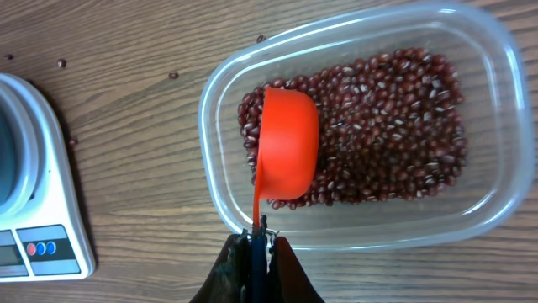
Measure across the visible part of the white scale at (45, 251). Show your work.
True size ~ 18.6 cm
Opposite edges: (47, 102), (47, 279)
Size in the image = 279 - 102 = 177 px
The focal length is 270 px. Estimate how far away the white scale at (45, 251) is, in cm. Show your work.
Depth = focal length * true size / size in the image = 270 * 18.6 / 177 = 28.4 cm
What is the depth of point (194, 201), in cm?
24.6
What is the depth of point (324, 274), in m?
0.222
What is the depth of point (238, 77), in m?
0.155
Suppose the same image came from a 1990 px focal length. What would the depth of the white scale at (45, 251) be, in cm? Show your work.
Depth = focal length * true size / size in the image = 1990 * 18.6 / 177 = 209.1 cm
